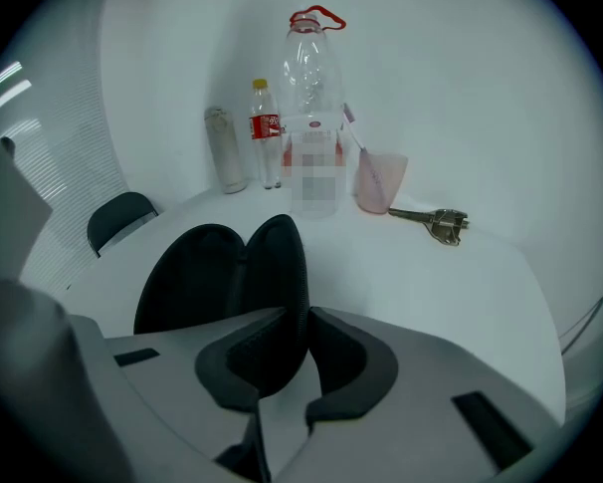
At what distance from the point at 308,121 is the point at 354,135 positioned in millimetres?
88

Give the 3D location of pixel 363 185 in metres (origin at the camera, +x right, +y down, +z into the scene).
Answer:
(0.103, -0.091, 0.227)

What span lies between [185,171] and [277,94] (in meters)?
0.453

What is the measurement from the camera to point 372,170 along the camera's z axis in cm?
20.6

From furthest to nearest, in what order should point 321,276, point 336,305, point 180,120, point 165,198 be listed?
point 165,198
point 180,120
point 321,276
point 336,305

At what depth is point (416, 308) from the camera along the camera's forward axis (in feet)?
0.418

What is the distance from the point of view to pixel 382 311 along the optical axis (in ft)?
0.431

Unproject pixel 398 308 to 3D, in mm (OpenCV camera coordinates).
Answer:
(98, 69, 131)

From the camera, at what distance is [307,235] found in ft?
0.732

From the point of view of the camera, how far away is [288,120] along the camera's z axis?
0.156 metres

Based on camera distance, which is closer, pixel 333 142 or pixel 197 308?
pixel 197 308

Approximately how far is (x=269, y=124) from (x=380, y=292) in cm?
34.9

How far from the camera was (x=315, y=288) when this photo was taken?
0.519 ft

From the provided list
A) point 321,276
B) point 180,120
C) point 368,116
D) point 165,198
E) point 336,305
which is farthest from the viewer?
point 165,198

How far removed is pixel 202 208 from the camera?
31.5 cm

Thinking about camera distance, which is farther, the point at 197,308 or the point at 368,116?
the point at 368,116

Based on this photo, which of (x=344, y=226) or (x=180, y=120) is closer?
(x=344, y=226)

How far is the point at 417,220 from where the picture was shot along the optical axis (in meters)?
0.221

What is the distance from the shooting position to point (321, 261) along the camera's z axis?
7.30 inches

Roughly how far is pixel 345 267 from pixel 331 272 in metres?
0.019

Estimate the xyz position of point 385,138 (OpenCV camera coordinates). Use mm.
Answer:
(145, -174, 205)

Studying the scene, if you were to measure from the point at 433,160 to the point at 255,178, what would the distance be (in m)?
0.407

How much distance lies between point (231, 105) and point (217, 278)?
42.5 cm
